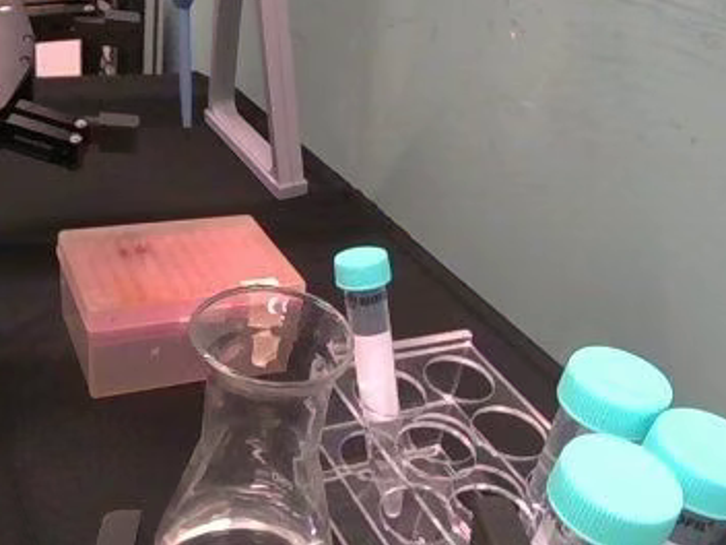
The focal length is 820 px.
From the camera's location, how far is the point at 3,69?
1.155 feet

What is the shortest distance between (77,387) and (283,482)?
0.705 feet

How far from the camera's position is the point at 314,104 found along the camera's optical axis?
4.071 ft

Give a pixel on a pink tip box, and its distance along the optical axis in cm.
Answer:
(180, 294), 40.7 cm

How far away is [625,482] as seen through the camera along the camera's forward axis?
235 millimetres

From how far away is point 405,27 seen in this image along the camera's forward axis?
1.02m

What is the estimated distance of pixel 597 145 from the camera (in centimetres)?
79.7

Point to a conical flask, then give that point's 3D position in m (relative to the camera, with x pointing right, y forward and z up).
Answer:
[242, 523], at (-0.035, 0.232, -0.072)

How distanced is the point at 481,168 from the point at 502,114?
7.0cm

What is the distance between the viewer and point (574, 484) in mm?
232

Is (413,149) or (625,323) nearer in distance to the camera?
(625,323)

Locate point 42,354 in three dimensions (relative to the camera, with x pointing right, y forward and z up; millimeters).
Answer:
(-172, 421, -44)

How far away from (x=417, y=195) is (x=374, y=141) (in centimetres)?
11.6

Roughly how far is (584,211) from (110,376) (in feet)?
1.83

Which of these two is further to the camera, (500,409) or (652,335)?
(652,335)

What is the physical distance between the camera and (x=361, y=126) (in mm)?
1138

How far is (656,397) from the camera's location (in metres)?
0.27

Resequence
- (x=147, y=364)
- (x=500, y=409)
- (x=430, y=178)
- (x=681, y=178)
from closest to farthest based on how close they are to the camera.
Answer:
1. (x=500, y=409)
2. (x=147, y=364)
3. (x=681, y=178)
4. (x=430, y=178)

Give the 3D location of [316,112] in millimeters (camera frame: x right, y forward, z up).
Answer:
(-72, 1238, 245)
